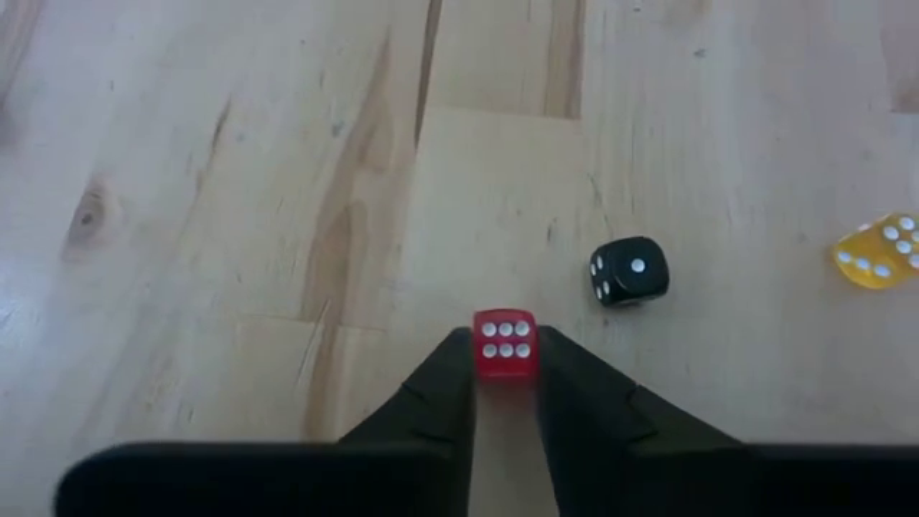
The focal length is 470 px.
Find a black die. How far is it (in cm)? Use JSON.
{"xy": [629, 272], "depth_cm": 10.3}
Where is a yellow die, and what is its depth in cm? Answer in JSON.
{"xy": [875, 249], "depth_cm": 10.9}
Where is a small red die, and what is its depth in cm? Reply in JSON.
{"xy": [504, 345], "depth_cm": 10.2}
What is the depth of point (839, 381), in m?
0.109
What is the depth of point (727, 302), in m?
0.114
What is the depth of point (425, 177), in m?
0.123
